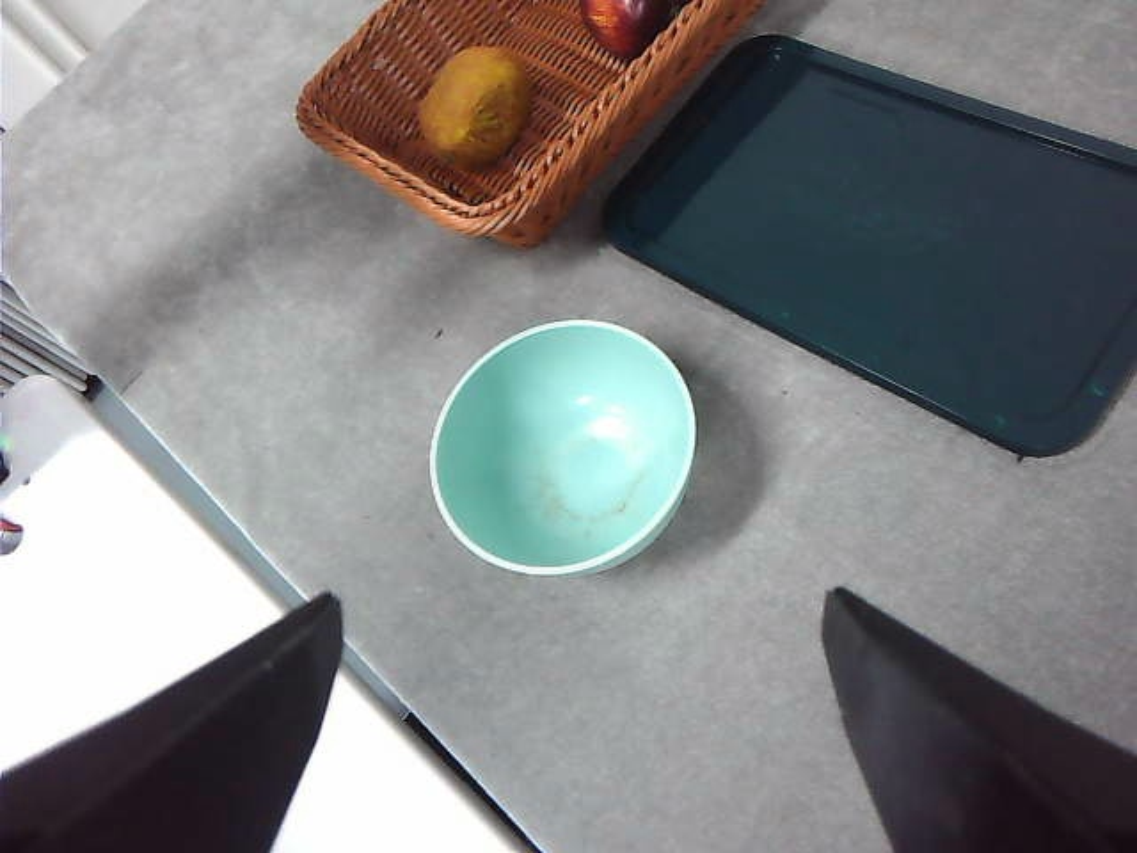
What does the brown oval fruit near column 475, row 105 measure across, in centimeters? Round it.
About 6 centimeters
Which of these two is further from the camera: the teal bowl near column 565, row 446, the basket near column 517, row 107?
The basket
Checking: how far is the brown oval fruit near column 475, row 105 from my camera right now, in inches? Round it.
About 18 inches
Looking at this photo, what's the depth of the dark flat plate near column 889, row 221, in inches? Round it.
About 16 inches
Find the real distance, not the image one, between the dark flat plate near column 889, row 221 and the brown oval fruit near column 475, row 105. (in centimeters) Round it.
About 23 centimeters
